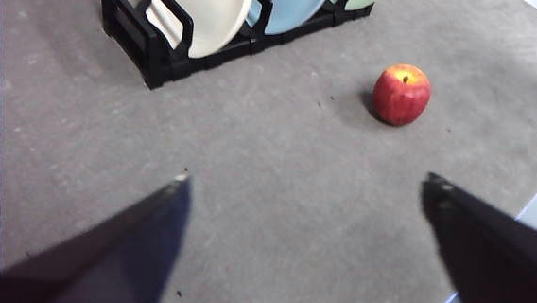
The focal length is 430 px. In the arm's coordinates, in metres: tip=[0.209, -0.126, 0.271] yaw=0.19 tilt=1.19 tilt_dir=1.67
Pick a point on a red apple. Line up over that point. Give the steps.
Red apple: pixel (401, 91)
Where the gripper would land: below the picture
Gap right in the picture ≈ 0.162 m
Gap up in the picture ≈ 0.313 m
Picture right, in the arm's axes = (cos(yaw), sin(yaw)) = (cos(0.19), sin(0.19)) = (0.982, 0.189)
Picture up, in the arm's axes = (-sin(yaw), cos(yaw)) = (-0.189, 0.982)
Move = gap right · picture right + gap up · picture up = 0.162 · (0.982, 0.189) + 0.313 · (-0.189, 0.982) = (0.100, 0.338) m
Goal = tip + move = (0.209, -0.126) + (0.100, 0.338) = (0.309, 0.212) m
Length of the move = √(0.100² + 0.338²) = 0.352 m
Lined up to begin with (within 0.02 m)? 0.352 ≥ 0.02, so no
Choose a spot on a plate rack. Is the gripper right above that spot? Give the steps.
Plate rack: pixel (162, 63)
Where the gripper would land: below the picture
Gap right in the picture ≈ -0.124 m
Gap up in the picture ≈ 0.323 m
Picture right, in the arm's axes = (cos(yaw), sin(yaw)) = (cos(0.19), sin(0.19)) = (0.982, 0.189)
Picture up, in the arm's axes = (-sin(yaw), cos(yaw)) = (-0.189, 0.982)
Move = gap right · picture right + gap up · picture up = -0.124 · (0.982, 0.189) + 0.323 · (-0.189, 0.982) = (-0.183, 0.294) m
Goal = tip + move = (0.209, -0.126) + (-0.183, 0.294) = (0.026, 0.168) m
Length of the move = √((-0.183)² + 0.294²) = 0.346 m
Lined up (within 0.02 m)? 0.346 ≥ 0.02, so no
